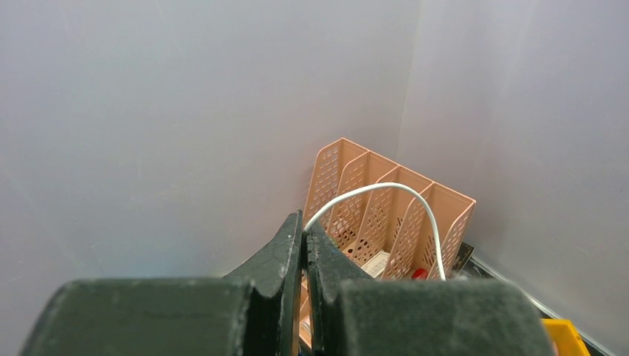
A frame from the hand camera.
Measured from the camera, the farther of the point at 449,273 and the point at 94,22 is the point at 449,273.
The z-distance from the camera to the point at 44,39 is 0.408 metres.
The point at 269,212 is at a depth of 0.779 metres.
